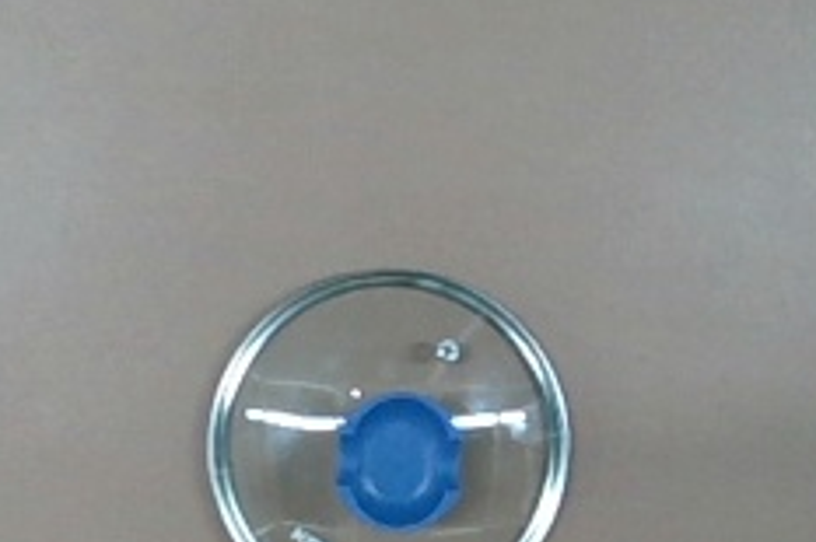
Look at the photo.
> Teleop here, how wide is the blue knob so I can set the jaws?
A. 5.2 cm
B. 24.2 cm
C. 11.2 cm
A
> From the camera, how far is the blue knob?
A. 334.4 cm
B. 105.8 cm
C. 59.5 cm
D. 188.1 cm
C
